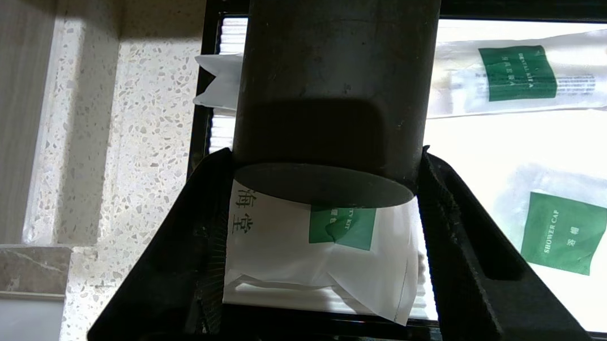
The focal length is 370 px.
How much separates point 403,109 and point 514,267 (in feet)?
0.162

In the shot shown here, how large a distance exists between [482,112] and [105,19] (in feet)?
0.796

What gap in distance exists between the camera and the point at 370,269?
6.09 inches

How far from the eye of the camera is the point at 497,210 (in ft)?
0.539

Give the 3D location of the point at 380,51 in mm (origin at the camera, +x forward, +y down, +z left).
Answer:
(100, -32, -21)

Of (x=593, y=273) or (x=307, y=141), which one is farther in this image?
(x=593, y=273)

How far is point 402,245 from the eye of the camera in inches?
6.36

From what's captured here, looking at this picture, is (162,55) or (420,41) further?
(162,55)

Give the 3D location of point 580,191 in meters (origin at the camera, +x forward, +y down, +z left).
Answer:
(0.161, 0.009, -0.121)

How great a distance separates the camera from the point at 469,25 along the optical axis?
0.625 ft

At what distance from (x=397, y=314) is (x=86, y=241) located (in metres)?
0.195

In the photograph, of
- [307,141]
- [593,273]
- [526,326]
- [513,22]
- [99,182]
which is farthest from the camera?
[99,182]

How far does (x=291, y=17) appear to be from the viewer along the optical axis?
10.0cm

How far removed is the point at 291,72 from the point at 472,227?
0.064 m

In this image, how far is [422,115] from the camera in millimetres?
113

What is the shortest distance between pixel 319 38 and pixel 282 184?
4.7 centimetres

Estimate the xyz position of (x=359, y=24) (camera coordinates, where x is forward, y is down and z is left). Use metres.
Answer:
(0.098, -0.039, -0.015)

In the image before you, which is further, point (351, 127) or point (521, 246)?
point (521, 246)

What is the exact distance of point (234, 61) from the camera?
0.173 m

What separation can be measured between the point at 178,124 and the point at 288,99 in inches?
6.89

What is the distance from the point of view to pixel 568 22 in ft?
0.609

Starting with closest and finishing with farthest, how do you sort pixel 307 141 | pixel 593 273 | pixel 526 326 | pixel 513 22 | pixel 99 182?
pixel 526 326
pixel 307 141
pixel 593 273
pixel 513 22
pixel 99 182

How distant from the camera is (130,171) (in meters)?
0.248
